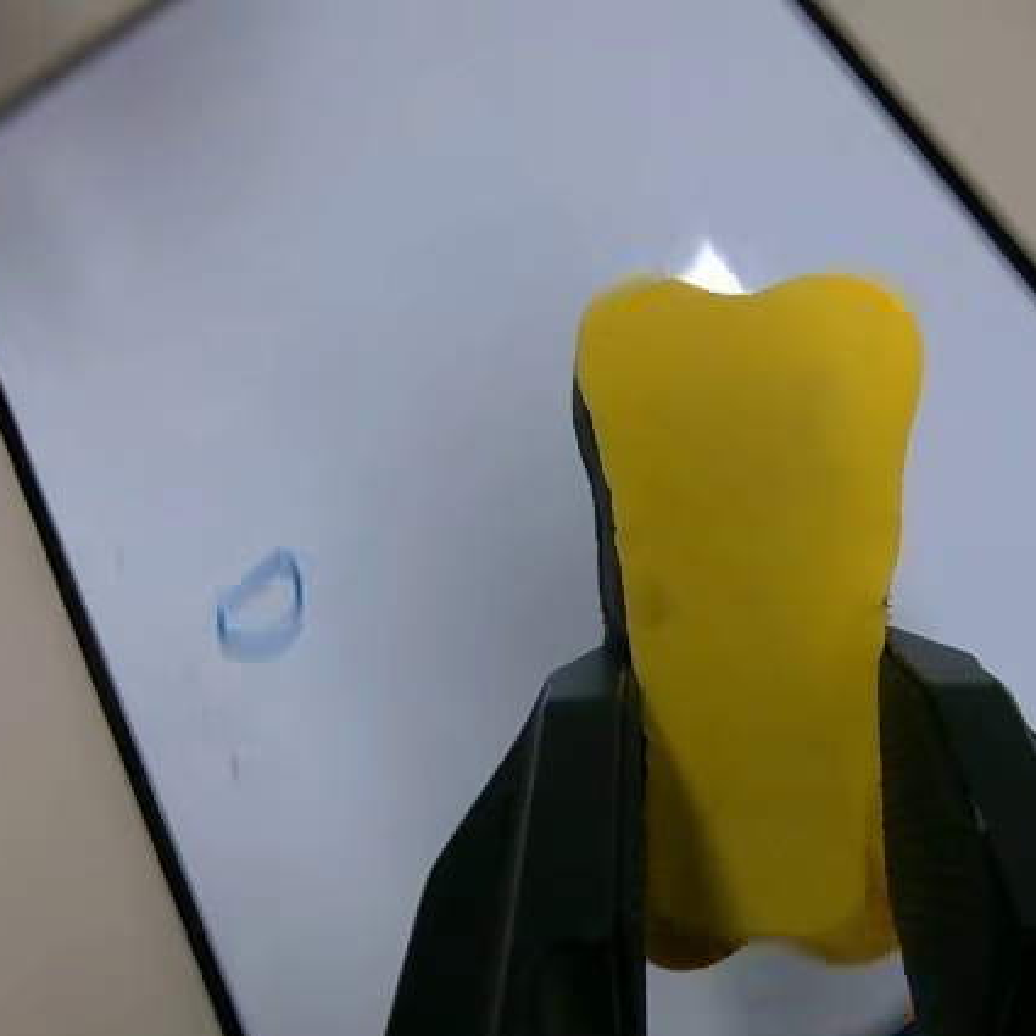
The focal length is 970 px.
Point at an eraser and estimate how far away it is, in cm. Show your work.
Pixel: (756, 708)
Opposite edges: (749, 293), (749, 942)
Size in the image = 942 - 293 = 649 px
Physical size: about 6.3 cm
Distance from the camera = focal length * physical size / size in the image = 970 * 6.3 / 649 = 9.4 cm
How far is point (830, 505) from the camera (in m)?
0.092
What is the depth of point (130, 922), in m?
0.192
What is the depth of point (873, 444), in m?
0.094
